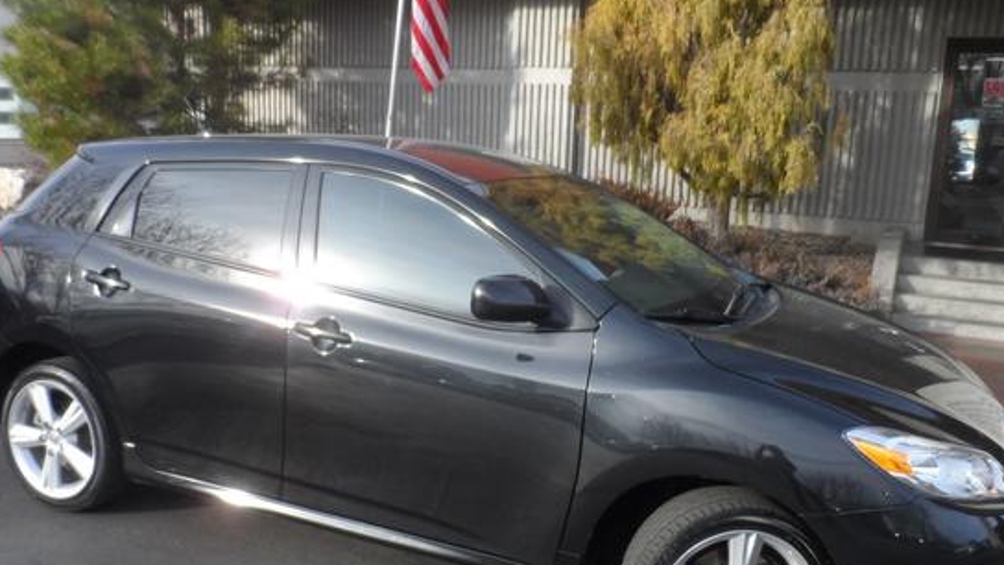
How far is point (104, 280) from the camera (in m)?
2.911
